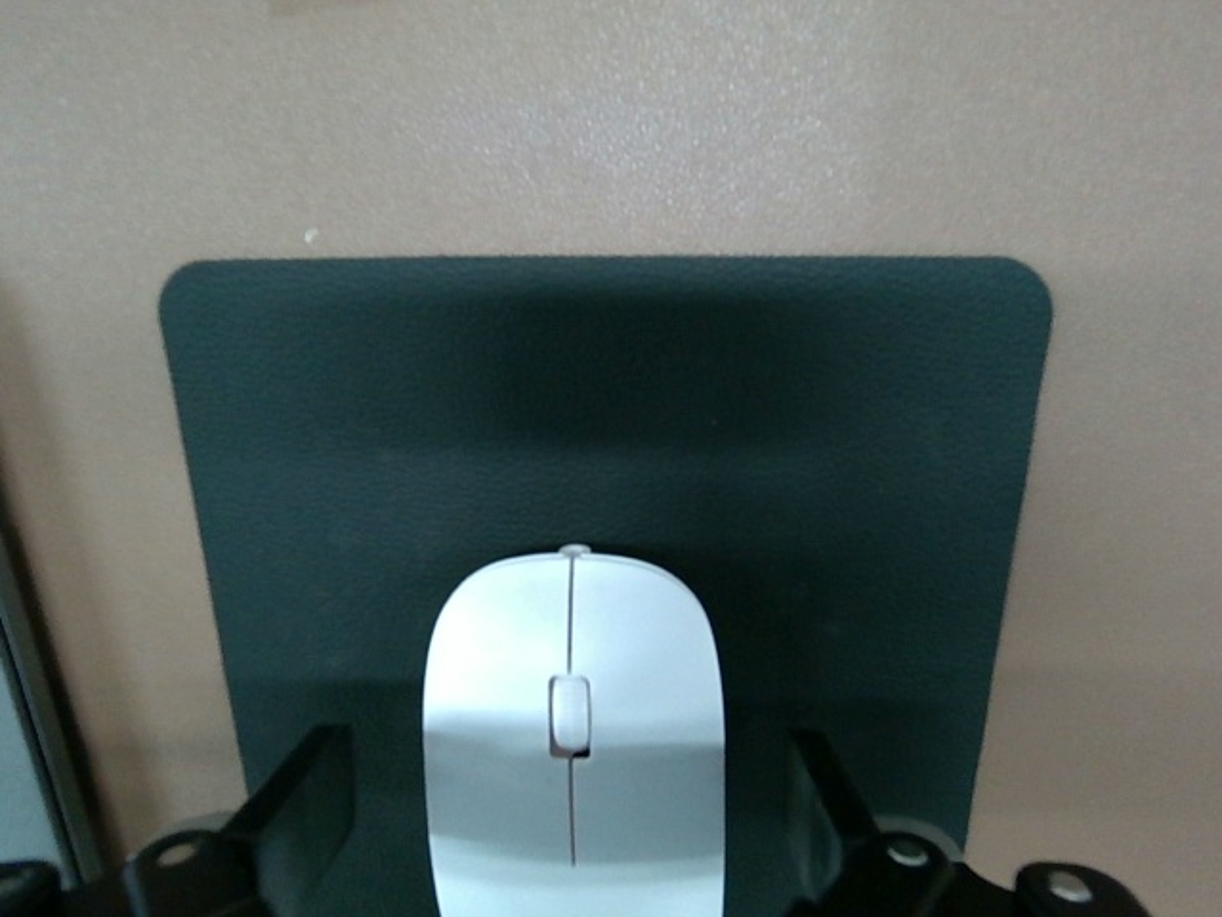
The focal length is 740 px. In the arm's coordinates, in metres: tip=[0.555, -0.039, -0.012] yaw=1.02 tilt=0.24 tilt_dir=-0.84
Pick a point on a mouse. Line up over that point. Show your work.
Mouse: pixel (571, 736)
Where the gripper would land: (570, 746)
Error right in the image ≈ 0.004 m
Error up in the image ≈ 0.020 m
Image right, in the arm's axes = (cos(yaw), sin(yaw)) = (cos(1.02), sin(1.02)) = (0.523, 0.852)
Image up, in the arm's axes = (-sin(yaw), cos(yaw)) = (-0.852, 0.523)
Move = error right × image right + error up × image up = 0.004 × (0.523, 0.852) + 0.020 × (-0.852, 0.523) = (-0.015, 0.014) m
New position = tip + move = (0.555, -0.039) + (-0.015, 0.014) = (0.540, -0.025) m
Length of the move = √((-0.015)² + 0.014²) = 0.021 m
Lined up already (within 0.02 m)? 0.021 ≥ 0.02, so no
